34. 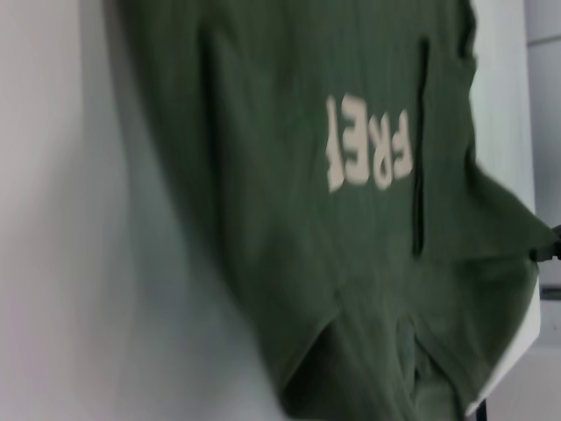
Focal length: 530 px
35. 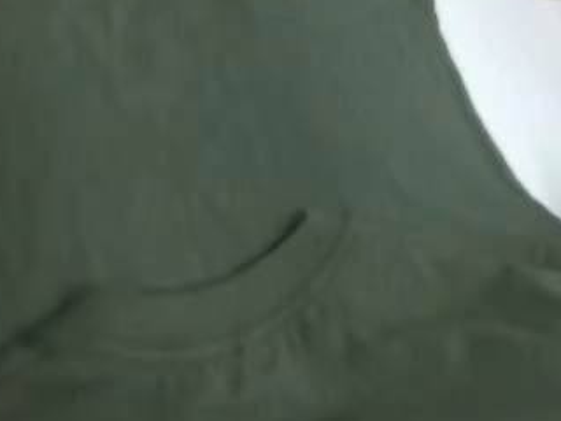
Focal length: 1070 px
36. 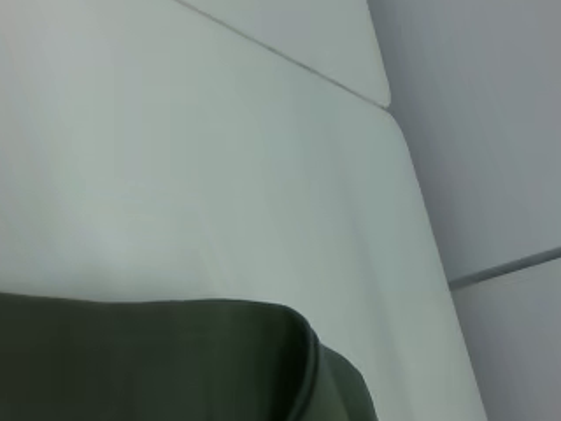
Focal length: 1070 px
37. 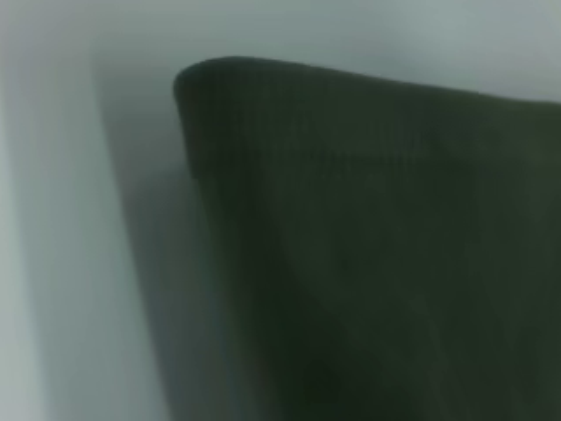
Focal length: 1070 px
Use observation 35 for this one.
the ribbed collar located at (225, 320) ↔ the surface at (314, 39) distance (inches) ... 7.4
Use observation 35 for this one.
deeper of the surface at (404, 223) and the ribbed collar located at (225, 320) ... surface at (404, 223)
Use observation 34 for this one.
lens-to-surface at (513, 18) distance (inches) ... 29.1
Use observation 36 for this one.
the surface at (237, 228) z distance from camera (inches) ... 21.2
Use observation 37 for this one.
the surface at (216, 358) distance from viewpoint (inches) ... 8.4
